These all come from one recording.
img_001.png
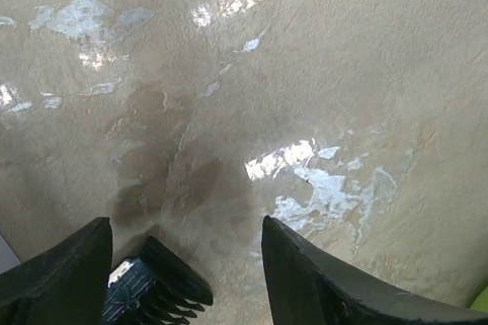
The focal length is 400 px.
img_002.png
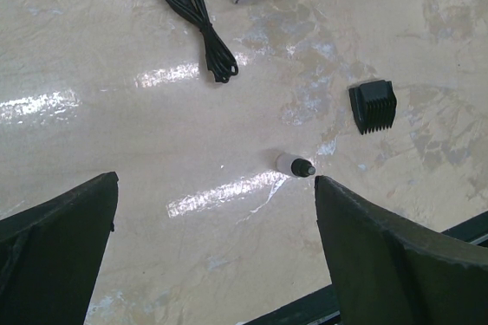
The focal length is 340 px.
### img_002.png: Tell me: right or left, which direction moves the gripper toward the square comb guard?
right

